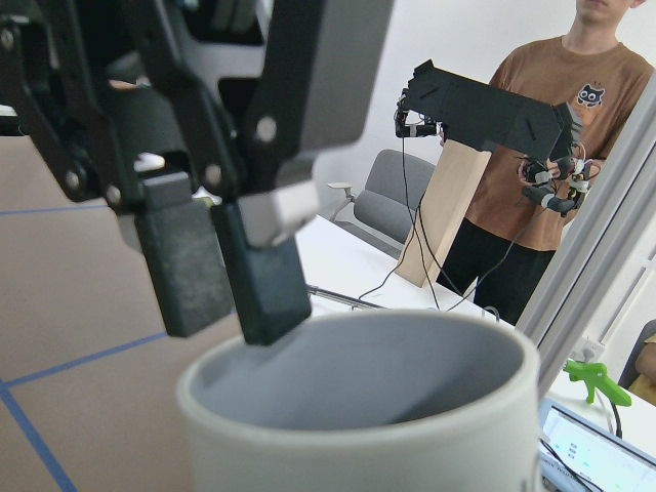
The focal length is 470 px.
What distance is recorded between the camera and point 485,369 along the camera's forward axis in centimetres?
13.9

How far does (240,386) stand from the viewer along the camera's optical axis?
0.136 m

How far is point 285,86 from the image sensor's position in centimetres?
11.6

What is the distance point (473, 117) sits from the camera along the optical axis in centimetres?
115.2

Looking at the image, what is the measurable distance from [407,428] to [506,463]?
0.030 meters

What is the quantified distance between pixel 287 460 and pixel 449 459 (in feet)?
0.105

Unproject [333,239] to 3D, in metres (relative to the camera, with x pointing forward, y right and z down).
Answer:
(1.431, 0.013, -0.015)

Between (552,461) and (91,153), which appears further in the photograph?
(552,461)

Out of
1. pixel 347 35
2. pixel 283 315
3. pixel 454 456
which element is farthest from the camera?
pixel 283 315

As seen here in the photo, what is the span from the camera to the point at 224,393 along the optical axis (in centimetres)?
13.2

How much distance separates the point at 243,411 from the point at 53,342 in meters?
0.542

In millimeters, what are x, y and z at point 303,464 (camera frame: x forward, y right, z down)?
(93, -5, 43)

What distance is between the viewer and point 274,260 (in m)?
0.142

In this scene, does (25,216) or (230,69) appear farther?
(25,216)

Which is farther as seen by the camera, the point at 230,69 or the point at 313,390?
the point at 313,390

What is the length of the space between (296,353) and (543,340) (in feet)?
1.474

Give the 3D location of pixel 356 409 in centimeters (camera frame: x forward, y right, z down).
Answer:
(15.4, 0.9, 5.4)

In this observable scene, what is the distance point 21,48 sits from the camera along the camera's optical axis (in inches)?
5.74

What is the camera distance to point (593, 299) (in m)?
0.482

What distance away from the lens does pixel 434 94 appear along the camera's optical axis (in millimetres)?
1208

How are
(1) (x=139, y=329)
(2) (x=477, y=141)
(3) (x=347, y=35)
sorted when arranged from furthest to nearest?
1. (2) (x=477, y=141)
2. (1) (x=139, y=329)
3. (3) (x=347, y=35)

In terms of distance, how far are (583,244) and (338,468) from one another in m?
0.465

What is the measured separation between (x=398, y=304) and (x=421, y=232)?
9.05 inches
